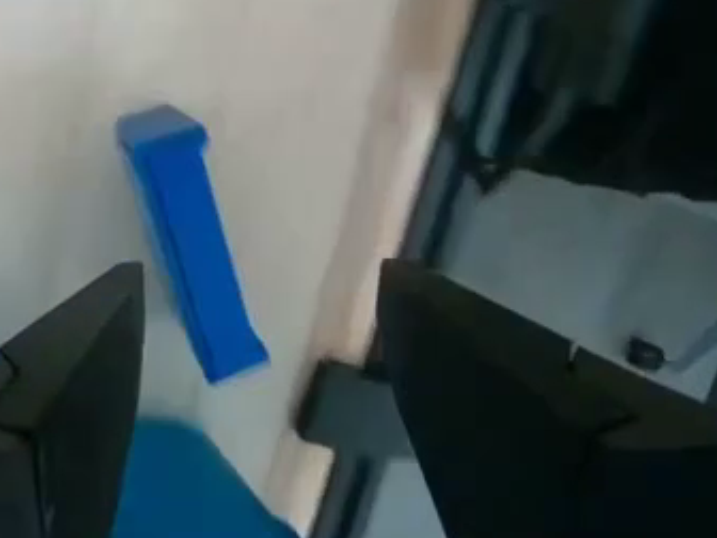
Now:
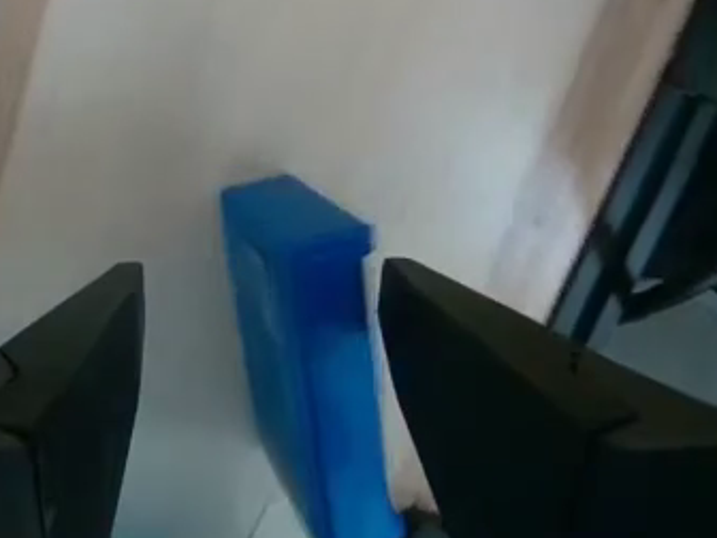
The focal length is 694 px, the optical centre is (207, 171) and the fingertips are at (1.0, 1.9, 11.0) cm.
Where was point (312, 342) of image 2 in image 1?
[183, 213]
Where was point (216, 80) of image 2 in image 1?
[111, 38]
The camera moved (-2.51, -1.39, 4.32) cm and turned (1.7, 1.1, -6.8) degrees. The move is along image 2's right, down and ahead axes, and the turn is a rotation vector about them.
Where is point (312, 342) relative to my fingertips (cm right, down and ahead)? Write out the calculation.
Match in image 1: (183, 213)
Lens distortion: small
Corrected for the turn = (183, 213) rotated by (-1.7, -1.1, 6.8) degrees = (164, 230)
Disparity in x = 164 - 312 = -148 px
Pixels from centre = 164 - 207 = -43 px
Depth = (focal length * move right - pixels from centre * move ahead) / disparity = (694 * (-2.51) - (-43) * 4.32) / (-148) = (-1741.94 - (-185.76)) / (-148) = -1556.18 / (-148) = 10.5 cm
Right of the camera = (x - centre x) * depth / focal length = (312 - 207) * 10.5 / 694 = 1.6 cm
Down from the camera = (y - centre y) * depth / focal length = (342 - 171) * 10.5 / 694 = 2.6 cm
From the fingertips = (right, down, depth) - fingertips = (1.6, 2.6, 10.5) - (1.0, 1.9, 11.0) = (0.6, 0.7, -0.5) cm
Between the fingers? yes
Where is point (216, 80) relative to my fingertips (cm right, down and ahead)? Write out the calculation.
Match in image 1: (111, 38)
Lens distortion: small
Corrected for the turn = (111, 38) rotated by (-1.7, -1.1, 6.8) degrees = (113, 48)
Disparity in x = 113 - 216 = -103 px
Pixels from centre = 113 - 207 = -94 px
Depth = (focal length * move right - pixels from centre * move ahead) / disparity = (694 * (-2.51) - (-94) * 4.32) / (-103) = (-1741.94 - (-406.08)) / (-103) = -1335.86 / (-103) = 13.0 cm
Right of the camera = (x - centre x) * depth / focal length = (216 - 207) * 13.0 / 694 = 0.2 cm
Down from the camera = (y - centre y) * depth / focal length = (80 - 171) * 13.0 / 694 = -1.7 cm
From the fingertips = (right, down, depth) - fingertips = (0.2, -1.7, 13.0) - (1.0, 1.9, 11.0) = (-0.8, -3.6, 2.0) cm
Between the fingers? no
